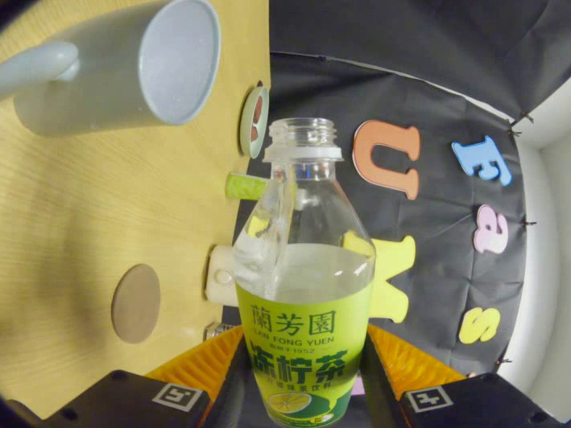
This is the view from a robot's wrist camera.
<question>What's the distance between the uncapped bottle at pixel [304, 274] and point [123, 236] in meters?</question>
<answer>It comes to 0.23 meters.</answer>
<question>Range to the uncapped bottle at pixel [304, 274] in meters?</question>
<answer>Around 0.09 meters.</answer>
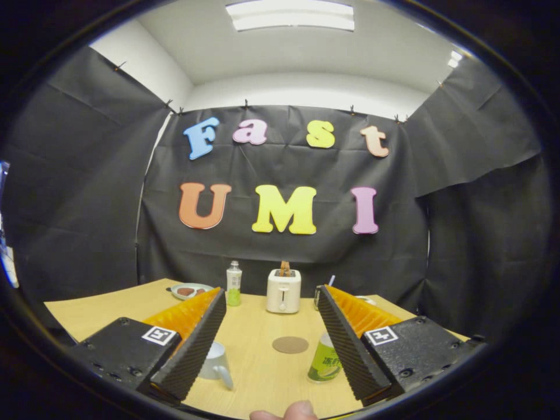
<question>What's the distance between the white toaster at pixel [283, 290] and the round brown coaster at pixel [290, 345] in meters?</question>
<answer>It comes to 0.26 meters.</answer>
<question>Range to the round brown coaster at pixel [290, 345] in meters?</question>
<answer>Around 0.36 meters.</answer>
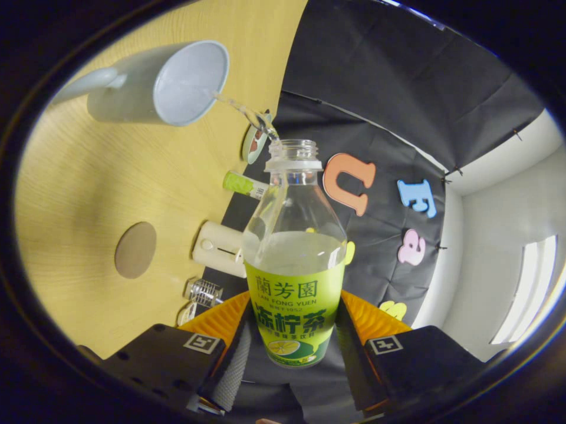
<question>What's the distance between point [431, 103] and the small green-capped bottle at pixel [242, 184] in meters?</question>
<answer>It comes to 1.10 meters.</answer>
<question>Range to the small green-capped bottle at pixel [242, 184] in meters?</question>
<answer>Around 0.56 meters.</answer>
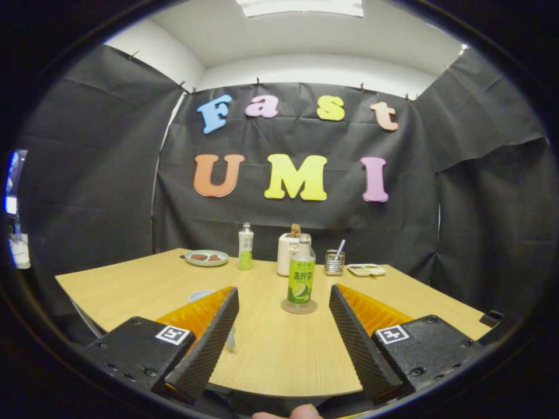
<question>What's the distance between the pale grain at pixel [141, 285] and point [223, 129] in meters?</question>
<answer>It comes to 1.08 meters.</answer>
<question>Range to the pale grain at pixel [141, 285] in meters?</question>
<answer>Around 0.41 meters.</answer>
